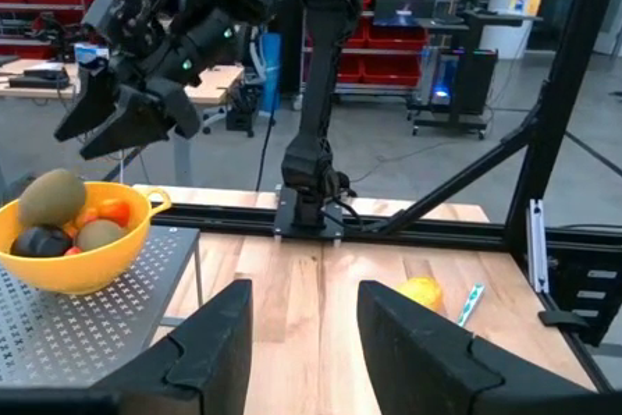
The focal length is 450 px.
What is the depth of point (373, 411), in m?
0.509
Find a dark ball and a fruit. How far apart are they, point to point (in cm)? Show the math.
Dark ball: pixel (45, 241), depth ≈ 41.5 cm
Fruit: pixel (100, 233), depth ≈ 43.4 cm
Difference across the image ≈ 4.6 cm
Depth difference = 43.4 − 41.5 = 1.9 cm
Distance = √(difference across the image² + depth difference²) = √(4.6² + 1.9²) = 5.0 cm
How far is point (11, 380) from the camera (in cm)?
34.8
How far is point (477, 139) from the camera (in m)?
3.947
